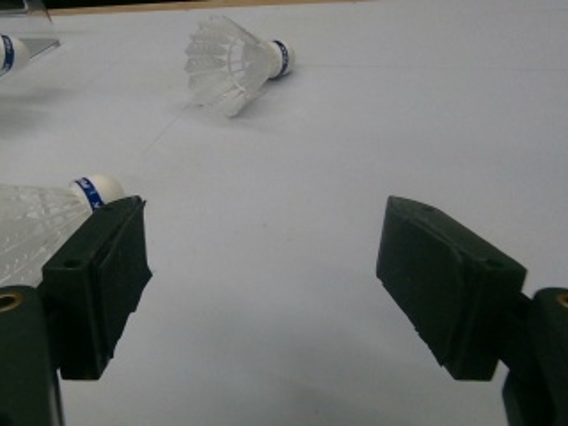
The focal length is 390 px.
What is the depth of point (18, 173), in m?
0.25
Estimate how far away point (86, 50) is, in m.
0.41
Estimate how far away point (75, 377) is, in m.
0.07
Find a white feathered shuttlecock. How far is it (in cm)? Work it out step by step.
Position in the image: (236, 61)
Edge pixels: (186, 49), (263, 83)
Size in the image = √((263 - 186)² + (83 - 49)²) = 84 px
Physical size ≈ 5.8 cm
Depth = focal length × physical size / size in the image = 390 × 5.8 / 84 = 26.9 cm
